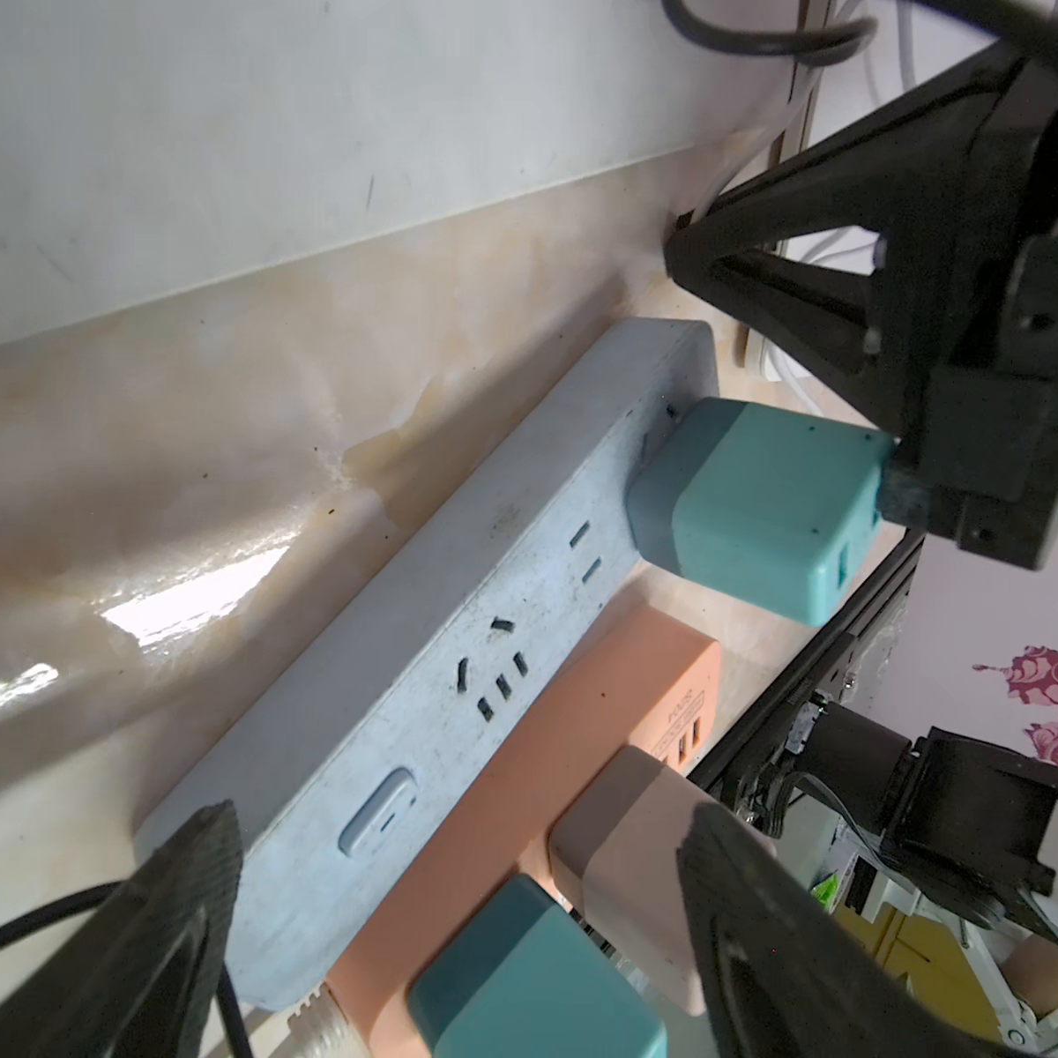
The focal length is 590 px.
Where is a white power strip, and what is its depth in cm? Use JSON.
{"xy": [361, 747], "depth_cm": 11.0}
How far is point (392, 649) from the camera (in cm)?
11.7
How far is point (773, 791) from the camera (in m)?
0.391
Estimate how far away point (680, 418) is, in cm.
15.5
